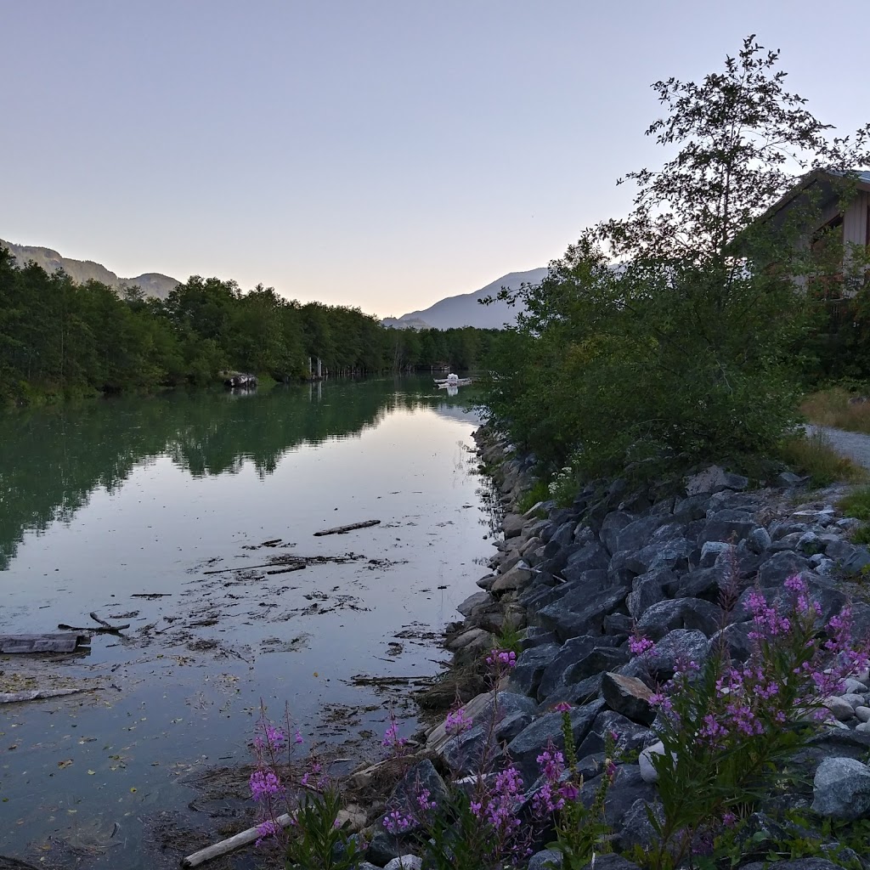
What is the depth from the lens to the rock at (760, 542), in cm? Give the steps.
Edge pixels: (759, 526), (759, 554)
Physical size parallel to the image plane: about 23.5 cm
Size in the image = 554 - 526 = 28 px
Focal length: about 790 px
Distance = focal length * physical size / size in the image = 790 * 23.5 / 28 = 663.0 cm
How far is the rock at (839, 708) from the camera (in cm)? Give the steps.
Edge pixels: (830, 696), (850, 719)
Physical size parallel to the image plane: about 15.2 cm
Size in the image = sqrt((850 - 830)^2 + (719 - 696)^2) = 30 px
Distance = focal length * physical size / size in the image = 790 * 15.2 / 30 = 400.3 cm
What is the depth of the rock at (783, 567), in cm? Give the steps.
Edge pixels: (759, 585), (805, 558)
Physical size parallel to the image plane: about 39.5 cm
Size in the image = sqrt((805 - 759)^2 + (585 - 558)^2) = 53 px
Distance = focal length * physical size / size in the image = 790 * 39.5 / 53 = 588.8 cm
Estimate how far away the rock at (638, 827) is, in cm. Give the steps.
Edge pixels: (654, 802), (629, 850)
Physical size parallel to the image plane: about 23.0 cm
Size in the image = sqrt((654 - 629)^2 + (850 - 802)^2) = 54 px
Distance = focal length * physical size / size in the image = 790 * 23.0 / 54 = 336.5 cm
